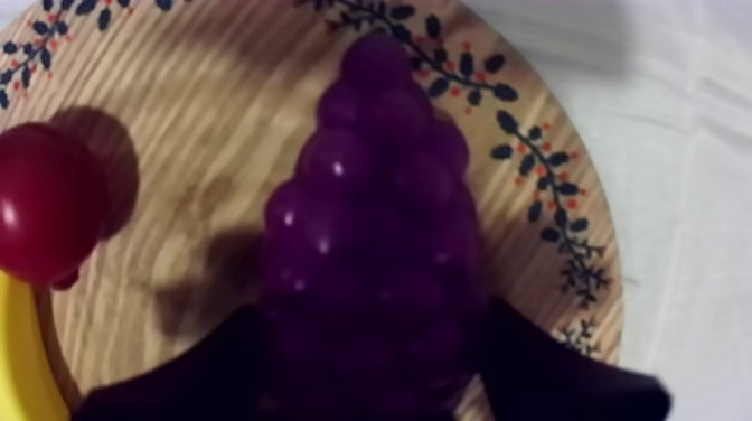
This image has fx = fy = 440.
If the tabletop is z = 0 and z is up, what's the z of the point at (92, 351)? It's 0 mm up.
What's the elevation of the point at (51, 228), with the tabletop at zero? It's 38 mm up.
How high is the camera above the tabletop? The camera is at 136 mm.
